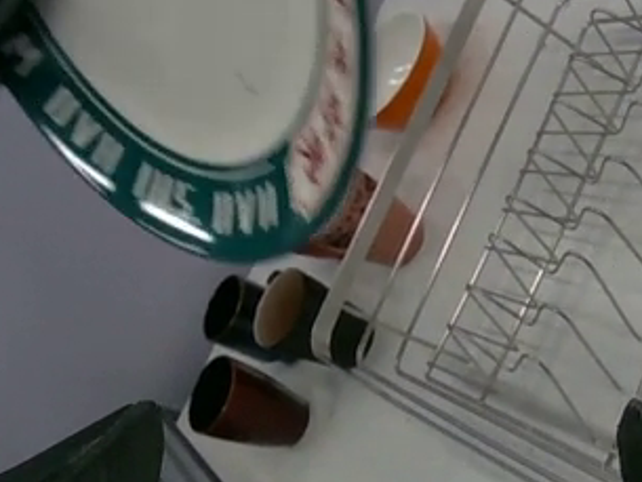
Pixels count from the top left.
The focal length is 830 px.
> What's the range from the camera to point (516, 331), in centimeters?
53.4 centimeters
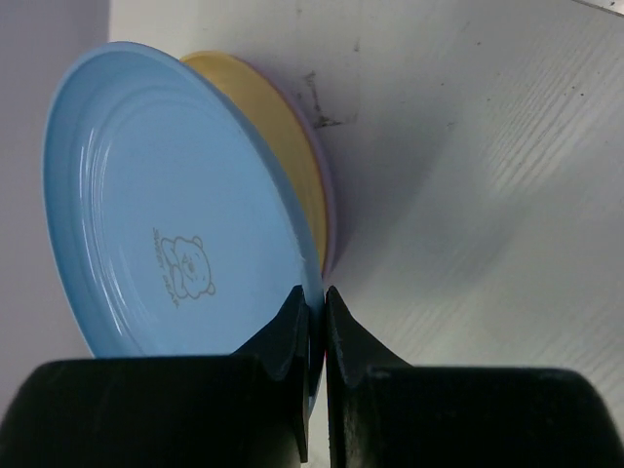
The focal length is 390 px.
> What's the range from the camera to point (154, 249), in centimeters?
20.0 centimeters
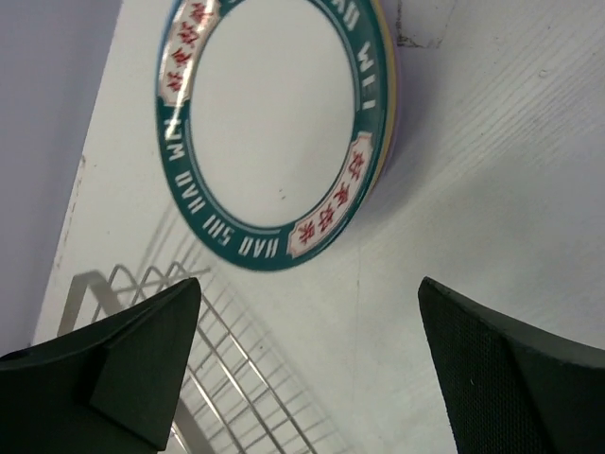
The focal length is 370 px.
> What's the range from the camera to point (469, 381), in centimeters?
10.1 centimeters
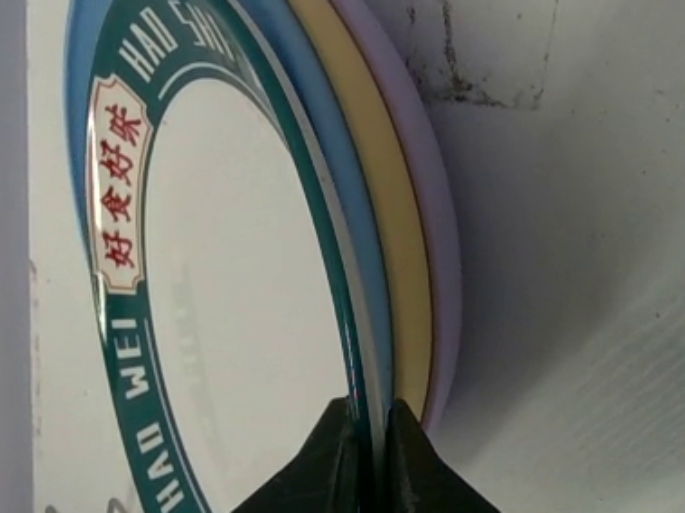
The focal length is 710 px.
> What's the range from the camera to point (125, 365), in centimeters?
28.9 centimeters
